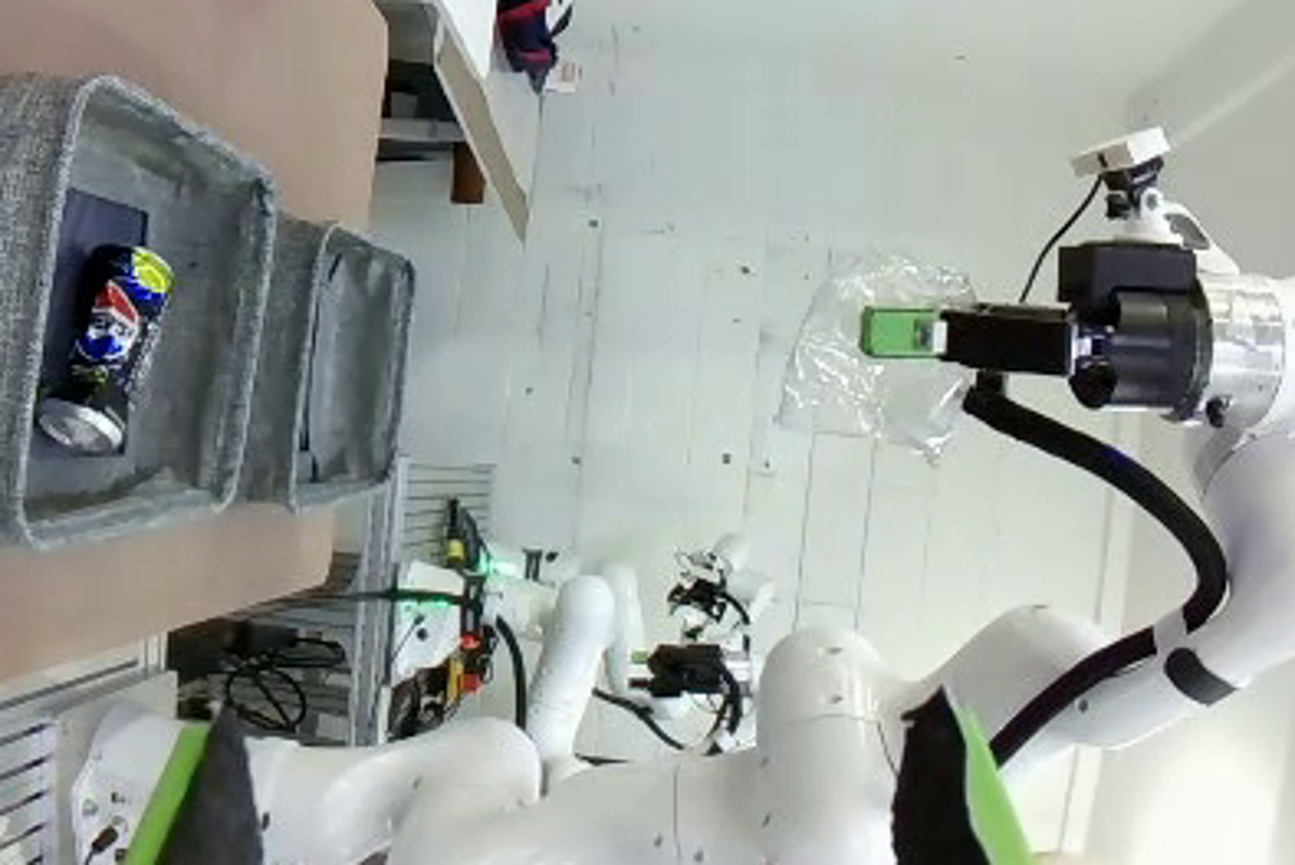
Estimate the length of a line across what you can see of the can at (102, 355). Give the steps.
Physical span: about 12.2 cm
Edge pixels: (73, 452), (136, 247)
Apparent span = sqrt((136 - 73)^2 + (452 - 247)^2) = 214 px
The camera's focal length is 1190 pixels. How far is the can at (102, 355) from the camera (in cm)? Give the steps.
Distance = focal length * physical span / apparent span = 1190 * 12.2 / 214 = 67.8 cm
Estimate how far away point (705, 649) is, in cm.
203.3
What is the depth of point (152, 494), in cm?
70.3
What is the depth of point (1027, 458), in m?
3.418
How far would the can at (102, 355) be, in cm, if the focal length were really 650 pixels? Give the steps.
Distance = focal length * physical span / apparent span = 650 * 12.2 / 214 = 37.1 cm
